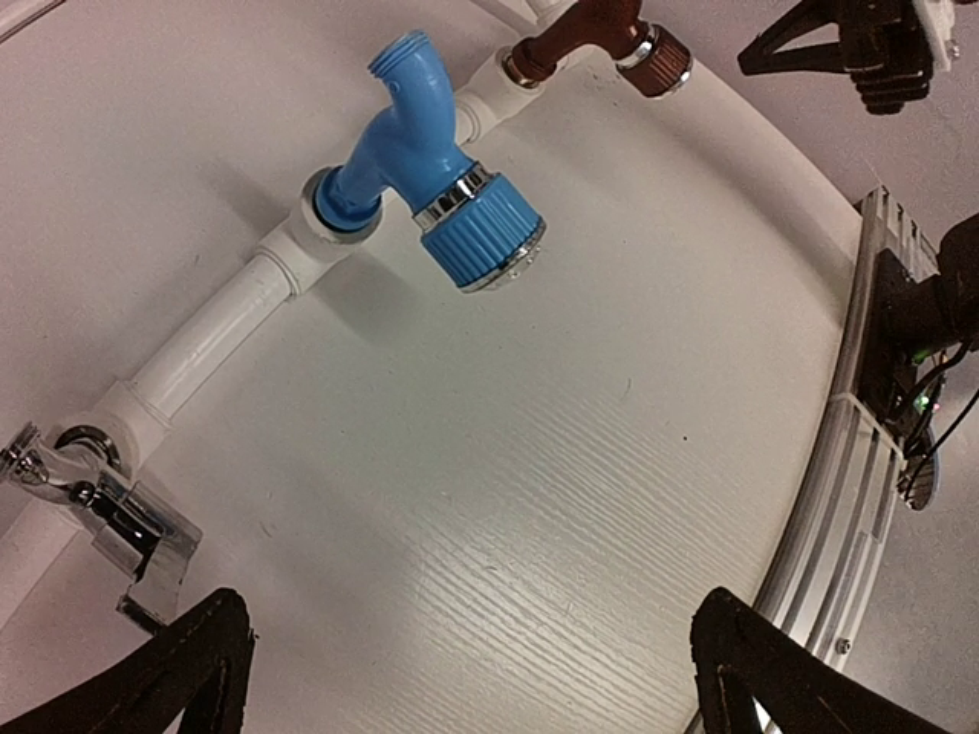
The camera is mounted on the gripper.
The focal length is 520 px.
Operator: The red-brown tap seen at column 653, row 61 is on the left or the right of the end effector? Use a full sentence.
Robot: With the gripper as reference, the red-brown tap sits to the right.
Operator: The red-brown tap: how far above or below the gripper axis, as the wrist camera sees it? Use a full sentence.
Robot: To line the gripper up with the red-brown tap in its own frame, it must move 12.7 cm up.
Operator: What move in the gripper's own frame would carry the fingertips to the light blue faucet? Use a full sentence.
Robot: Relative to the jaws and in their own frame, the light blue faucet is 0.1 cm to the right, 5.4 cm up and 10.4 cm forward.
Operator: Tool tip moves 10 cm along its heading. Still short of the red-brown tap afterwards?
Robot: yep
